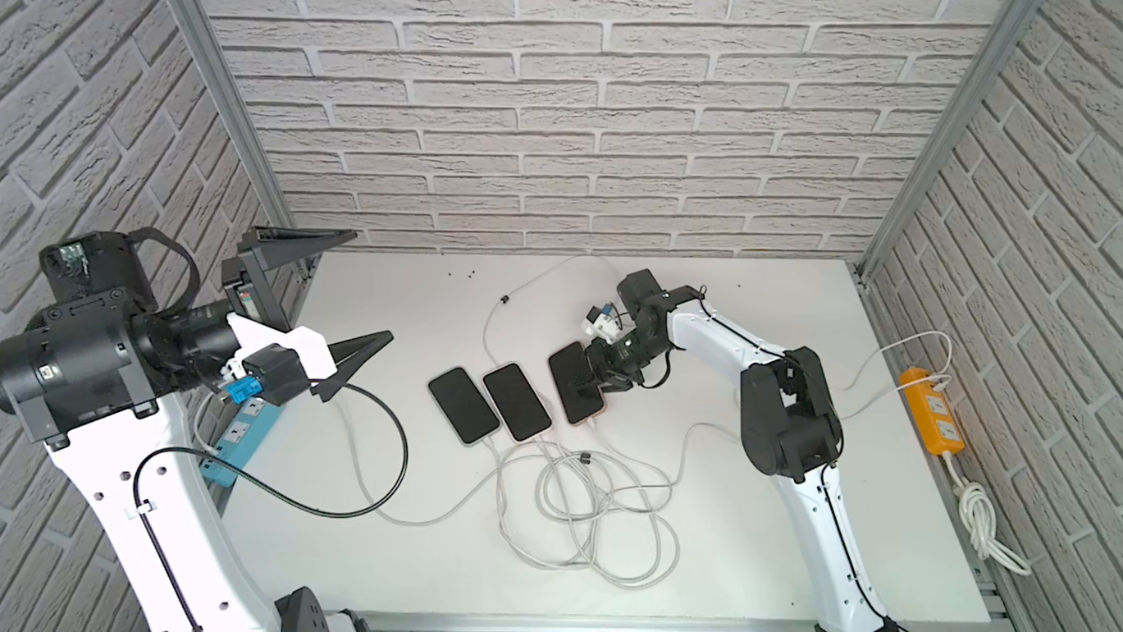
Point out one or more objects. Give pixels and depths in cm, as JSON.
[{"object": "long white charging cable", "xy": [613, 517], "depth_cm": 88.8}, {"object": "phone with pink case", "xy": [512, 394], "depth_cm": 101.8}]
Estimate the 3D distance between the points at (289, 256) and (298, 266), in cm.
87.9
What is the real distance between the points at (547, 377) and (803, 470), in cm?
49.2
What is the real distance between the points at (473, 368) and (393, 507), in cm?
27.1
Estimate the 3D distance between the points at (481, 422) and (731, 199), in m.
0.629
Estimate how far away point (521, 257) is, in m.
1.244
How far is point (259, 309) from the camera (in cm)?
42.9
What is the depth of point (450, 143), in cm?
104.5
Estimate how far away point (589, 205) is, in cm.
114.8
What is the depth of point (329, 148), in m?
1.055
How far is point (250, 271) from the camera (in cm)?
41.9
